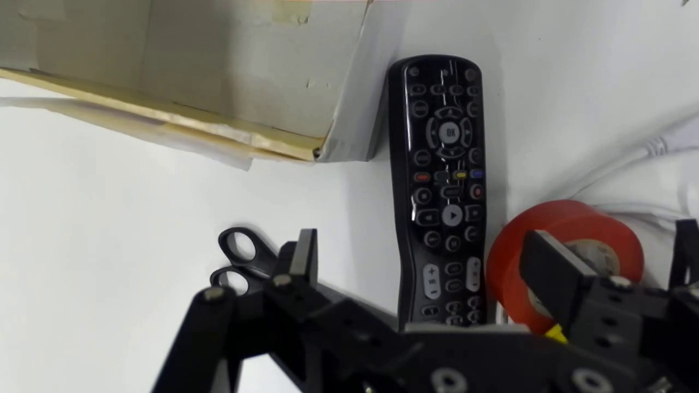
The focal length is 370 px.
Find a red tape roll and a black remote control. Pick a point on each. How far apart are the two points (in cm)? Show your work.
Red tape roll: pixel (600, 239), depth ≈ 16.1 cm
Black remote control: pixel (435, 81), depth ≈ 17.8 cm
Gap in the image plane ≈ 10.0 cm
Depth gap = 17.8 − 16.1 = 1.7 cm
Straight-line distance = √(gap in the image plane² + depth gap²) = √(10.0² + 1.7²) = 10.1 cm
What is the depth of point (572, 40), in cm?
19.0
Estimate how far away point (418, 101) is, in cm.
17.8
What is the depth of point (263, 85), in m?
0.236
